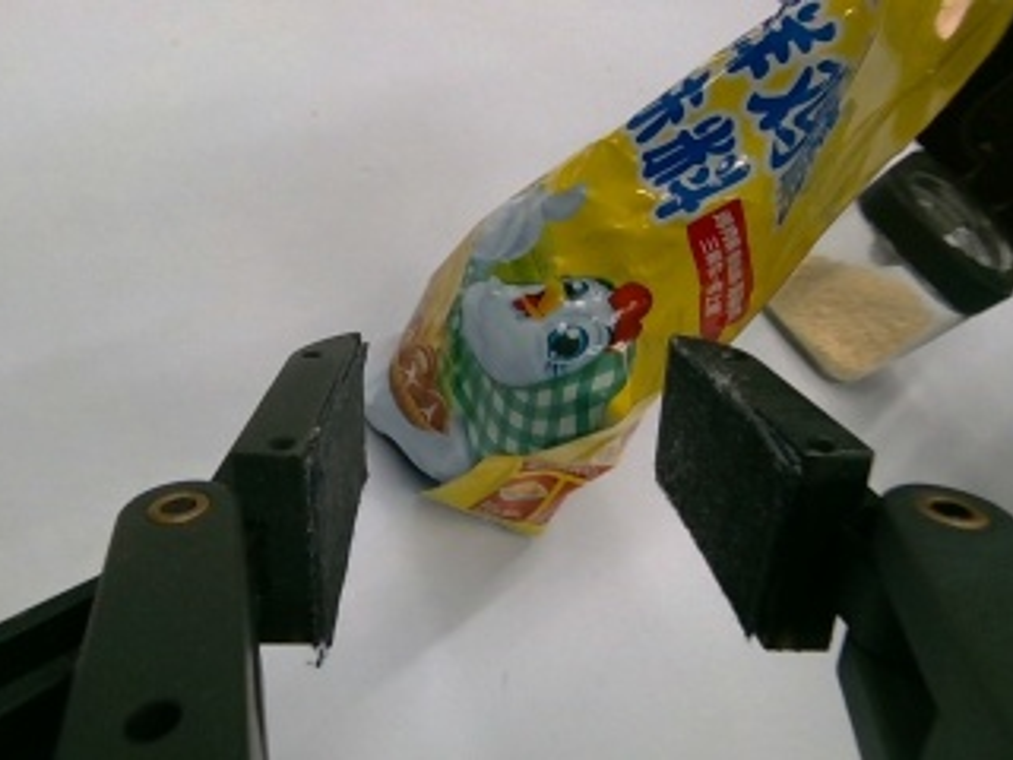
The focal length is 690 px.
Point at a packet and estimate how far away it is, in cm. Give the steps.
Pixel: (641, 251)
Edges: (606, 136), (770, 294)
Size in the image = √((770 − 606)² + (294 − 136)²) = 228 px
Actual size ≈ 5.5 cm
Depth = focal length × actual size / size in the image = 690 × 5.5 / 228 = 16.6 cm
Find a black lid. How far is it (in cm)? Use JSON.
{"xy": [941, 232], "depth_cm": 28.6}
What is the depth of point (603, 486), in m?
0.250
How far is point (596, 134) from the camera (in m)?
0.366
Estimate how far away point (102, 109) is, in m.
0.240
